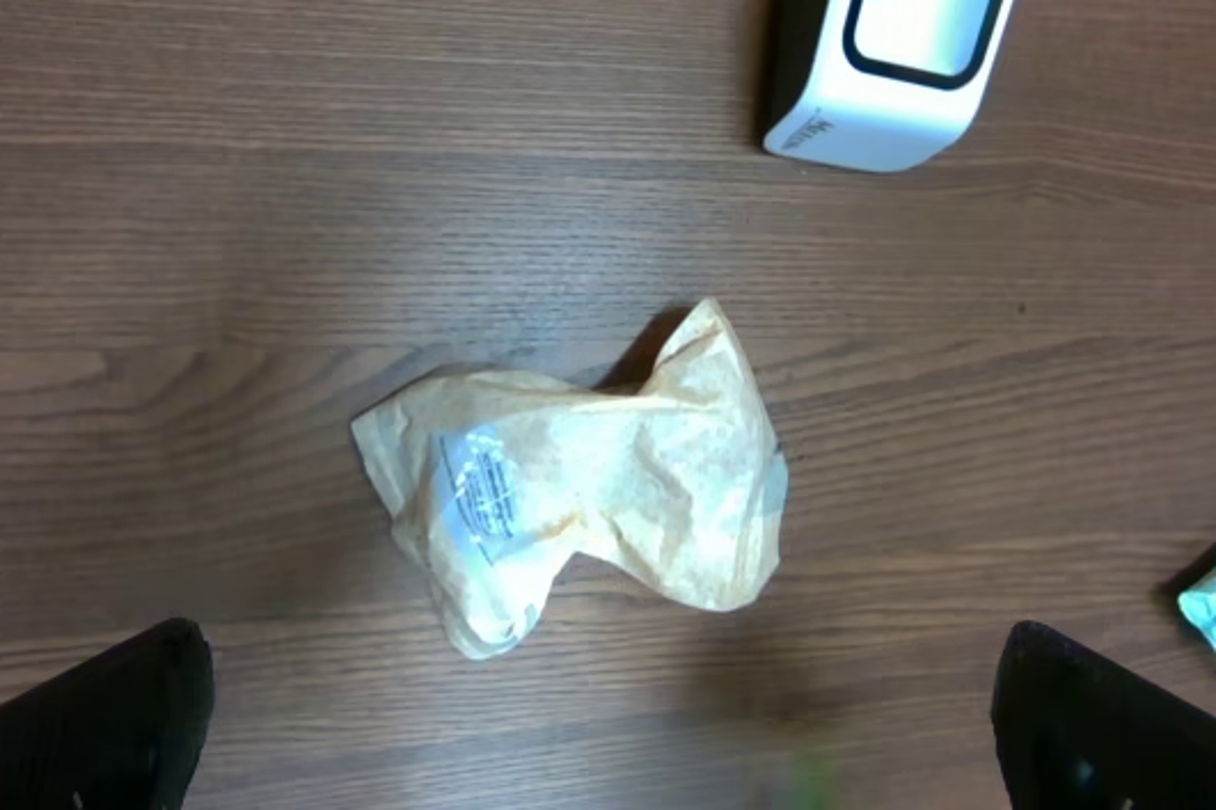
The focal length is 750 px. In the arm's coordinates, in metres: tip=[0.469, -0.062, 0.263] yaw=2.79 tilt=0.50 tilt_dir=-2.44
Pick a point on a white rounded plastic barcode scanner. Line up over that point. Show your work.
White rounded plastic barcode scanner: pixel (887, 46)
Where the gripper would land: (450, 464)
Offset right in the picture ≈ 0.187 m
Offset up in the picture ≈ 0.185 m
Picture right, in the arm's axes = (cos(yaw), sin(yaw)) = (cos(2.79), sin(2.79)) = (-0.939, 0.344)
Picture up, in the arm's axes = (-sin(yaw), cos(yaw)) = (-0.344, -0.939)
Move = offset right · picture right + offset up · picture up = 0.187 · (-0.939, 0.344) + 0.185 · (-0.344, -0.939) = (-0.239, -0.109) m
Goal = tip + move = (0.469, -0.062) + (-0.239, -0.109) = (0.230, -0.171) m
Distance to move = √((-0.239)² + (-0.109)²) = 0.263 m
Lined up before the move (within 0.02 m)? 0.263 ≥ 0.02, so no
